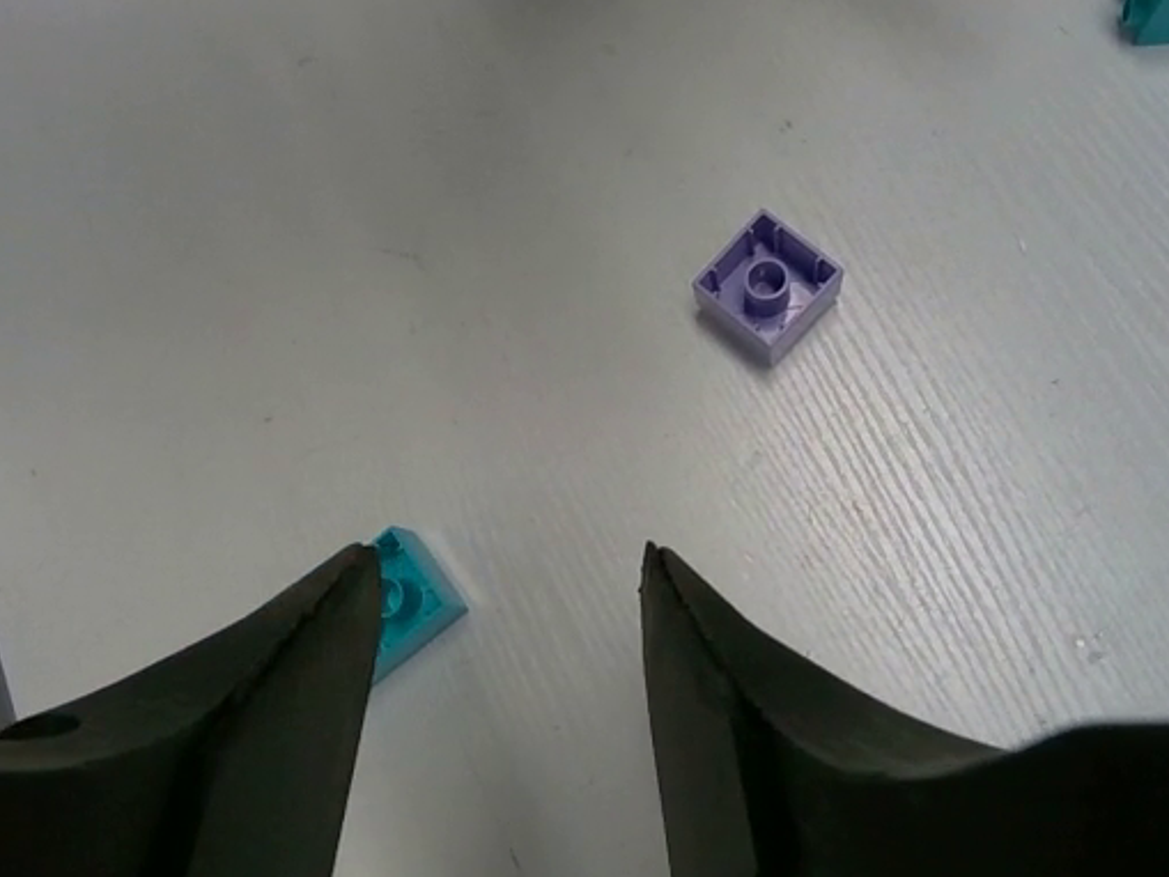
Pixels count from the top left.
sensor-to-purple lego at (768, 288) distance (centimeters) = 28.3
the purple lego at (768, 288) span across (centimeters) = 3.5
